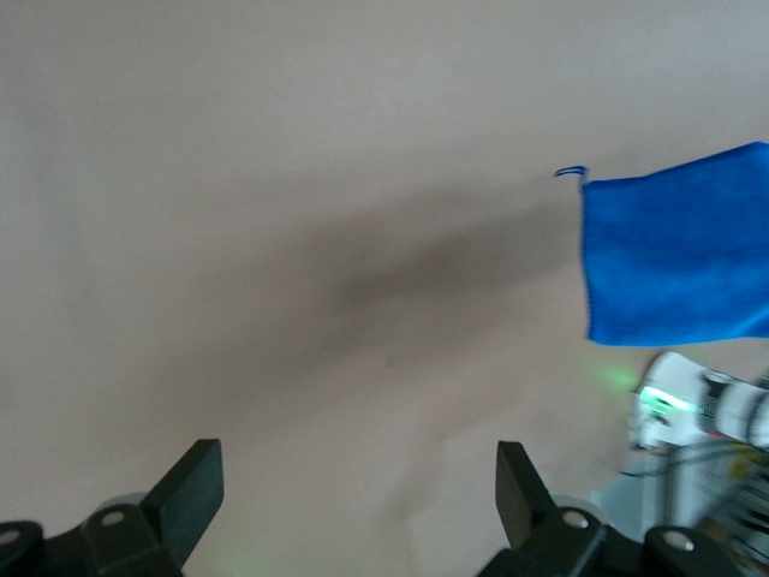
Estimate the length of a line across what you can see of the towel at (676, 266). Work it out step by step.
Real span ≈ 14.9 cm
Opposite edges: (664, 171), (687, 343)
Span in the image = √((687 − 664)² + (343 − 171)²) = 174 px
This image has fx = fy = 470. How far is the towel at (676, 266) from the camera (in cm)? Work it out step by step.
Depth = focal length × real span ÷ span in the image = 470 × 14.9 ÷ 174 = 40.2 cm
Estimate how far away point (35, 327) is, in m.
0.443
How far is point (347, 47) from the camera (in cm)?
53.4
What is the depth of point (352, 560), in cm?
70.9
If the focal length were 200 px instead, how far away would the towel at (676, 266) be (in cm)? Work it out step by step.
Depth = focal length × real span ÷ span in the image = 200 × 14.9 ÷ 174 = 17.1 cm
